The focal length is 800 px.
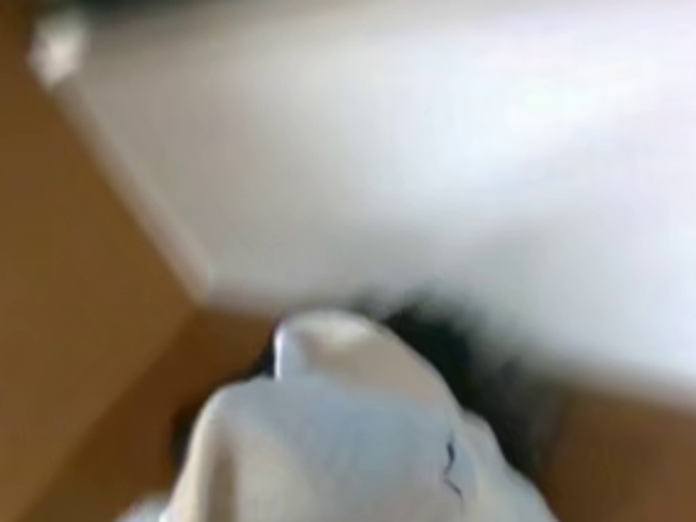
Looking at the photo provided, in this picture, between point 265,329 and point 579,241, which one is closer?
point 579,241

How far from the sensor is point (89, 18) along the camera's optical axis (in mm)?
806

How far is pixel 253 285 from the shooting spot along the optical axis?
1.00 m

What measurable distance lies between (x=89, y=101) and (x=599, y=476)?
659 millimetres

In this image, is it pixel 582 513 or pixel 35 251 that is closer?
pixel 582 513

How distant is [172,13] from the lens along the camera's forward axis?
71.4 centimetres

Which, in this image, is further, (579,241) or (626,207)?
(579,241)

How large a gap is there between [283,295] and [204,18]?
0.39 m

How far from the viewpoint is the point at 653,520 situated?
0.62 m

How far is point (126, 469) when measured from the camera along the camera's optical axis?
35.27 inches

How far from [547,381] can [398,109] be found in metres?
0.29

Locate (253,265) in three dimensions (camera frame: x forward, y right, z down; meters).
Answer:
(0.961, -0.117, 0.006)

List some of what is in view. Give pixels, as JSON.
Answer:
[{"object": "white cloth", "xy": [378, 484]}]

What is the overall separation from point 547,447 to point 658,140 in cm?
28.8

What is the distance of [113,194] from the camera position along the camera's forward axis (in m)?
0.98

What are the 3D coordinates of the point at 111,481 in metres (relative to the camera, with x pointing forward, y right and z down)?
(0.891, -0.278, 0.260)

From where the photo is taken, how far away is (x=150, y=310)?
103.8 centimetres

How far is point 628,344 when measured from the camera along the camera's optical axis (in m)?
0.69
